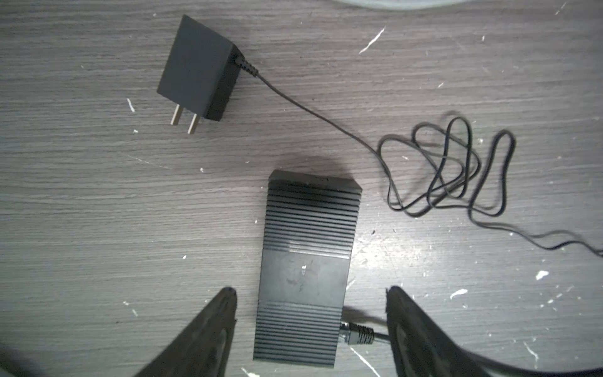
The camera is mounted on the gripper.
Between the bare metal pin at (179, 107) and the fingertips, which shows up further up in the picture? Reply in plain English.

In the picture, the bare metal pin at (179, 107) appears further up.

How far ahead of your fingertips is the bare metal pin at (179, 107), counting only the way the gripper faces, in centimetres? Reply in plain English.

To be level with the bare metal pin at (179, 107), the gripper must still advance 9.1 cm.

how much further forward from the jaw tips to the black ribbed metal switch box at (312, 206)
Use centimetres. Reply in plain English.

In the gripper's forward direction, the gap from the tips to the black ribbed metal switch box at (312, 206) measures 6.4 cm.

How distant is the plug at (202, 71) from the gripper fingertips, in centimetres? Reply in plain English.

Right now, the plug at (202, 71) is 14.0 cm from the gripper tips.

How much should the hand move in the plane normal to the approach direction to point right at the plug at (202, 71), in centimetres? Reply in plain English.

In the end effector's frame, pointing the fingers straight at the plug at (202, 71) calls for a shift of 6.6 cm left and 8.5 cm up.

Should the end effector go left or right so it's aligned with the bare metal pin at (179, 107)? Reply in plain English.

In this image, the bare metal pin at (179, 107) sits on the gripper's left.

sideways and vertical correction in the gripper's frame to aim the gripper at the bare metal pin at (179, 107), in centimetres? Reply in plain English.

Aligning the claw with the bare metal pin at (179, 107) in the end effector's frame takes 8.8 cm left and 6.4 cm up.

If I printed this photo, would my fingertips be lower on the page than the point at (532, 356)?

No.

